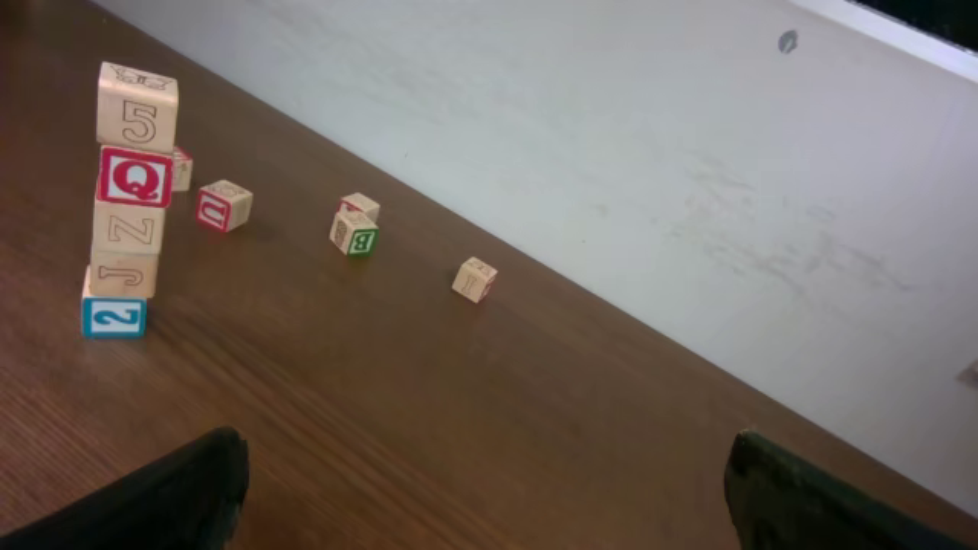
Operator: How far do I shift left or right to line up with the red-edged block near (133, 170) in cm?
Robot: Left 17.5 centimetres
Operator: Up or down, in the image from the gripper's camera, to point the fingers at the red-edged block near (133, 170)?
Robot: Up
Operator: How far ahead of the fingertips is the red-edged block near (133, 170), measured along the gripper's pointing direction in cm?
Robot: 16.9 centimetres
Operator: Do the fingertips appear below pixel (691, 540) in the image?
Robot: No
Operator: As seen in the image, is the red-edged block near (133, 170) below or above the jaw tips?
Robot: Above
